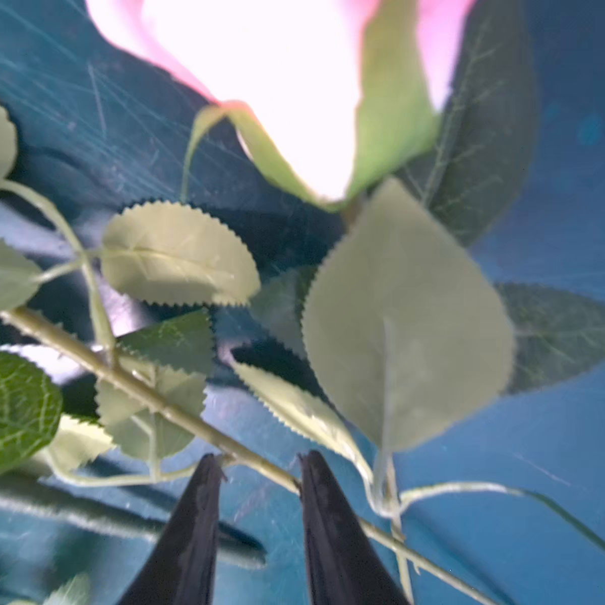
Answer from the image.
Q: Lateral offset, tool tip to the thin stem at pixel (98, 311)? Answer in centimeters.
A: left 4.7
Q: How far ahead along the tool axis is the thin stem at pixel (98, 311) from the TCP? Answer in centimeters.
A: 1.7
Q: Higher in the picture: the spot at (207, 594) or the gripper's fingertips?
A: the gripper's fingertips
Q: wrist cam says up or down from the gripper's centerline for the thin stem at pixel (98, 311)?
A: up
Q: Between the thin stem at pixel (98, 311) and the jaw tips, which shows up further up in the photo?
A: the thin stem at pixel (98, 311)
